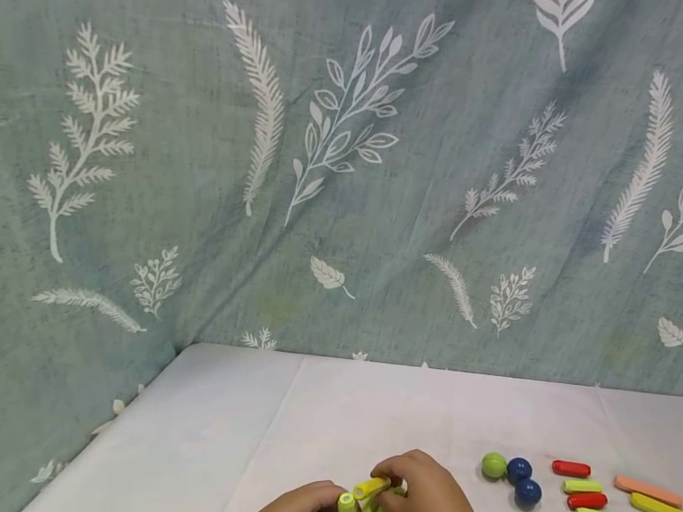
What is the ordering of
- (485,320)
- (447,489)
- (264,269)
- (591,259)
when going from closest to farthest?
(447,489), (591,259), (485,320), (264,269)

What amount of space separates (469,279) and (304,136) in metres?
0.364

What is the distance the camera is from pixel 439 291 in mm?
726

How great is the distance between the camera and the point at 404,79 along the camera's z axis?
23.66 inches

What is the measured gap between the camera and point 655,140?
1.820 ft

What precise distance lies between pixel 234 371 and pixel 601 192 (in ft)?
2.286

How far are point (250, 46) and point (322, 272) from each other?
0.377m

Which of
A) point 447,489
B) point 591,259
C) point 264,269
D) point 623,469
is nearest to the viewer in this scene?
point 447,489

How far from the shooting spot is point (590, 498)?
501 millimetres

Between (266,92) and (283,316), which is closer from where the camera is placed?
(266,92)

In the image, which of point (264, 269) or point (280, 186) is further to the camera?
point (264, 269)

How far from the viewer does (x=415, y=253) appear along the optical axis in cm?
68.3

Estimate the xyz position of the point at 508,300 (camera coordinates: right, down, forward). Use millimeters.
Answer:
(287, 86, 697)

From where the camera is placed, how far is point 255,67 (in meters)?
0.587

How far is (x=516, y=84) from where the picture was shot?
56.2 centimetres

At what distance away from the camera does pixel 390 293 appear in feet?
2.414

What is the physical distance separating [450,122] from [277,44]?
9.92 inches

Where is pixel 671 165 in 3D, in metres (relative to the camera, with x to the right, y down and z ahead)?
(0.490, -0.153, 0.559)

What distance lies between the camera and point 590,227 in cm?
61.6

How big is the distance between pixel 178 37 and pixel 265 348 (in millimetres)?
558

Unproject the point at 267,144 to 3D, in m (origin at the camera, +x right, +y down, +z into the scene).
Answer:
(-0.099, -0.173, 0.640)

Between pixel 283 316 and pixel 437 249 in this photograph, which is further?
pixel 283 316

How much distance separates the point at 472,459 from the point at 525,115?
550 mm
